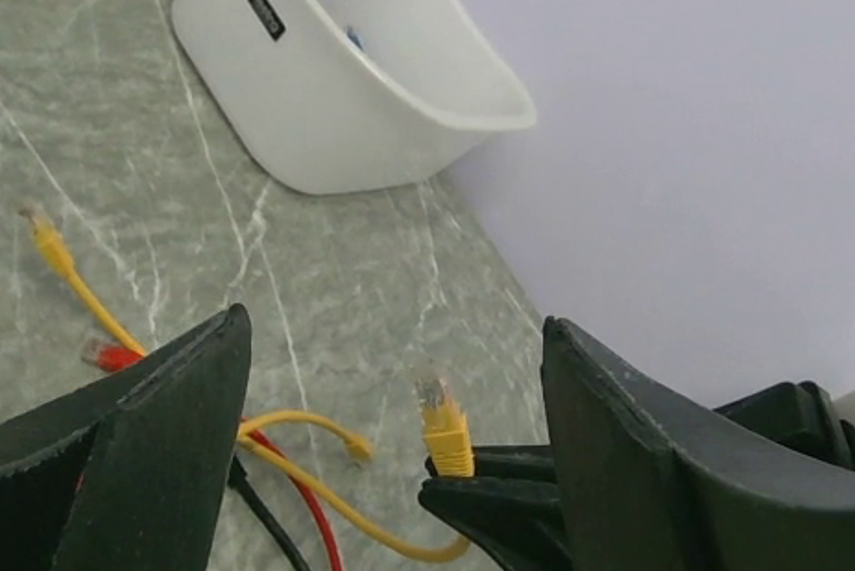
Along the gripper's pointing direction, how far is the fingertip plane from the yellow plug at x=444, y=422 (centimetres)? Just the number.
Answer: 1.8
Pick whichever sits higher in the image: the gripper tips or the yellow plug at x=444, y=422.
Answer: the gripper tips
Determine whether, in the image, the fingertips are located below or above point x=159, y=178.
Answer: below
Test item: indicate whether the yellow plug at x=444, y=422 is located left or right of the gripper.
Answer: right
